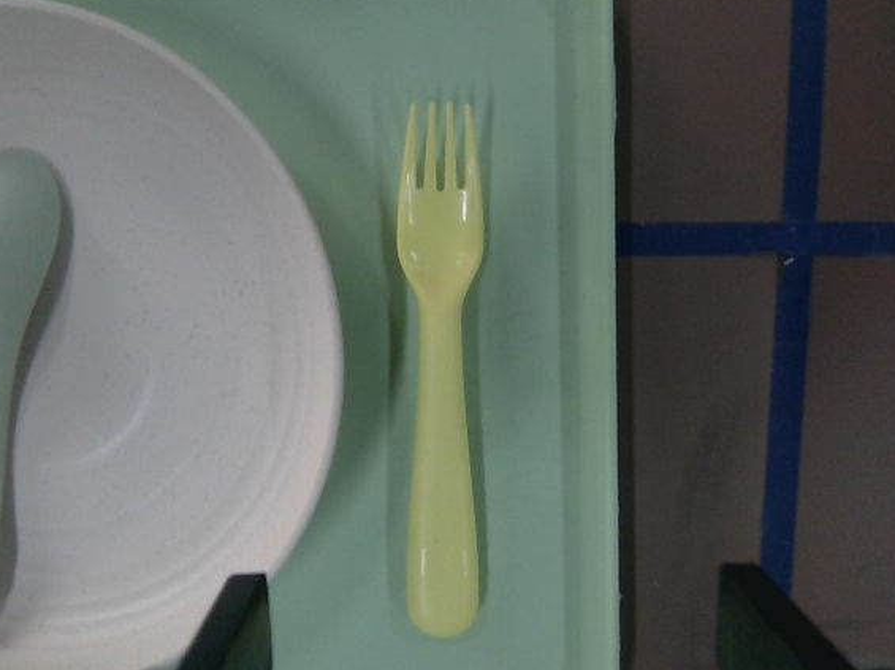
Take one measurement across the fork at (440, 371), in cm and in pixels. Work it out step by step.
Real span ≈ 13.3 cm
Edge pixels: (440, 187), (440, 637)
Span in the image = 637 - 187 = 450 px
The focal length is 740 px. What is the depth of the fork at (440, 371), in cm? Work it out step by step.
Depth = focal length · real span / span in the image = 740 · 13.3 / 450 = 21.9 cm
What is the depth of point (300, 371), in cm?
21.2
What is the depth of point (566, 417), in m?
0.22
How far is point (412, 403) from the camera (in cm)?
22.1
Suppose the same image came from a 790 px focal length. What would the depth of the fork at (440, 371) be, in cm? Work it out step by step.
Depth = focal length · real span / span in the image = 790 · 13.3 / 450 = 23.3 cm
